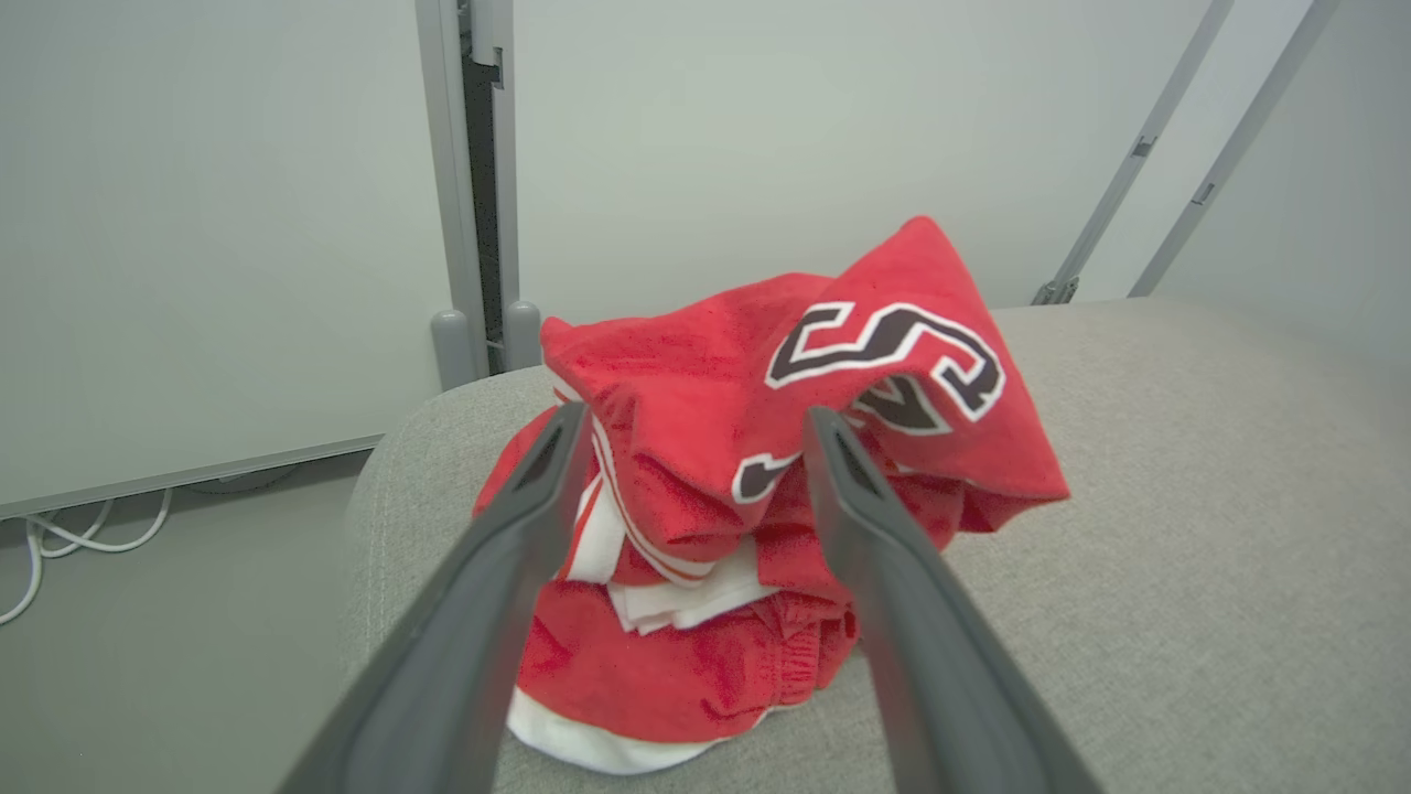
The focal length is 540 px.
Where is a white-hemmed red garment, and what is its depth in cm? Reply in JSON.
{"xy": [663, 683], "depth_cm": 16.7}
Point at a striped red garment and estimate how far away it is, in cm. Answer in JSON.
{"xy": [882, 364], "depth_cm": 12.2}
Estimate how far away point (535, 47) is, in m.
0.47
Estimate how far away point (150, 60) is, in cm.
36.6
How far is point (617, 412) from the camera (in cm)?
17.4
